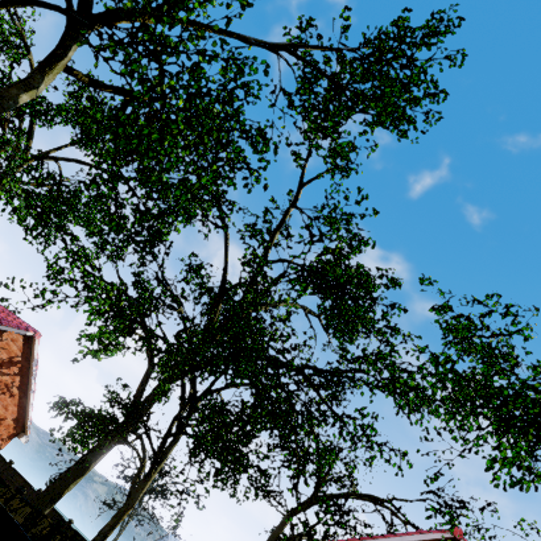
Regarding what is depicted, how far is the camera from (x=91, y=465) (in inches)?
894

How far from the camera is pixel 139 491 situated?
1834 centimetres

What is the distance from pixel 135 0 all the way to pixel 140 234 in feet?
44.4

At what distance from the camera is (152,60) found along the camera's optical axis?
5859 millimetres

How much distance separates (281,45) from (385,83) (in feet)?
8.25

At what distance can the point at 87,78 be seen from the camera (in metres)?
8.01

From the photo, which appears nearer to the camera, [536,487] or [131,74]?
[131,74]

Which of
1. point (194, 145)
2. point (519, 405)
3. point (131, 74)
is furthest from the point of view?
point (194, 145)

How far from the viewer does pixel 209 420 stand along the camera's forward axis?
1507 cm

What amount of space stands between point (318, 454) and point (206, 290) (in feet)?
47.8

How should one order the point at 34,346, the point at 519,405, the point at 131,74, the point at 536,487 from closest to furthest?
the point at 131,74, the point at 536,487, the point at 519,405, the point at 34,346

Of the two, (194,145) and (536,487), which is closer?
(536,487)

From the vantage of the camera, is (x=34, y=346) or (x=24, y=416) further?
(x=24, y=416)

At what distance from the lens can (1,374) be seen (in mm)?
22931

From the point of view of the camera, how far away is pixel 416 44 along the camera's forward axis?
9392 millimetres

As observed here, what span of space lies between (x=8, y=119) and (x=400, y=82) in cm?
3200

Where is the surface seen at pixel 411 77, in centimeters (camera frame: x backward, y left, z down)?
(-981, -352, -485)

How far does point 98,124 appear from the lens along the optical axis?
36.2ft

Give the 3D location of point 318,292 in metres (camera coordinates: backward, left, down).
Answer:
(-28.23, -3.30, 1.30)

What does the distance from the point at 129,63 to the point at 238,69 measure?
181cm

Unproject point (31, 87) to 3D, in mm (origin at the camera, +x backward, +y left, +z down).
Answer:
(-7320, 4086, -3178)

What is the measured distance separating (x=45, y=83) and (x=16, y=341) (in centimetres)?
1880

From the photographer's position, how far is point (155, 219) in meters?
18.9
